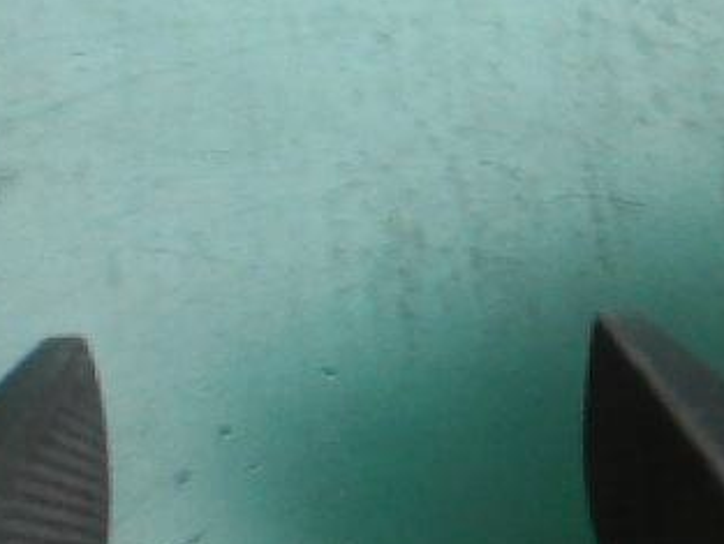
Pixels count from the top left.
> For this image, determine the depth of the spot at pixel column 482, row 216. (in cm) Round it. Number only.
33
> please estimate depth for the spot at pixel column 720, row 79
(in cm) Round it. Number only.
38
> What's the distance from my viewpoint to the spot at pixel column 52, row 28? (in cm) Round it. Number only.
29
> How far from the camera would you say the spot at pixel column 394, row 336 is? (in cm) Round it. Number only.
31
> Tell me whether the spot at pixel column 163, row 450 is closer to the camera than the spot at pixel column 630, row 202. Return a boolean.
True
